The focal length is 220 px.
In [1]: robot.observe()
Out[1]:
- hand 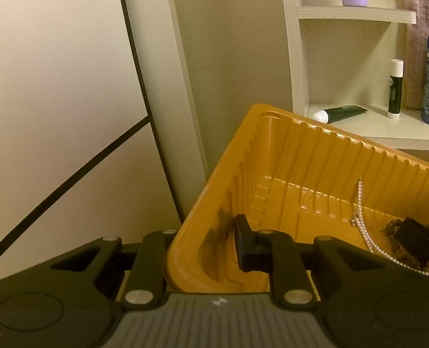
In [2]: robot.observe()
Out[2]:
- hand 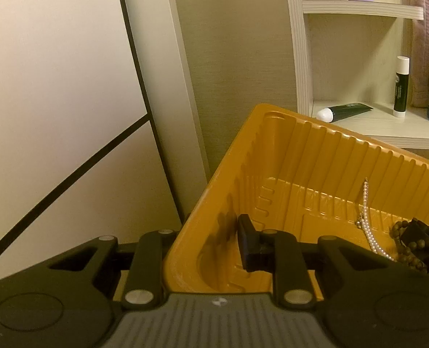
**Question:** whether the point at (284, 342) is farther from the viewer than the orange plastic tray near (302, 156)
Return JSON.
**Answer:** {"result": false}

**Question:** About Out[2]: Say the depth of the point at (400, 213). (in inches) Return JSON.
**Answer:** {"result_in": 8.2}

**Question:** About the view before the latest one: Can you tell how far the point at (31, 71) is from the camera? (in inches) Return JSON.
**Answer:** {"result_in": 12.0}

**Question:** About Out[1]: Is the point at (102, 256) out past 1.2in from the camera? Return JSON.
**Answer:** {"result": true}

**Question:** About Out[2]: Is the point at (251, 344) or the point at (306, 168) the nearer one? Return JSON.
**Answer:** {"result": "point at (251, 344)"}

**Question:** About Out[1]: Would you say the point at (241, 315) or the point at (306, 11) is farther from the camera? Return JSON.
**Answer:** {"result": "point at (306, 11)"}

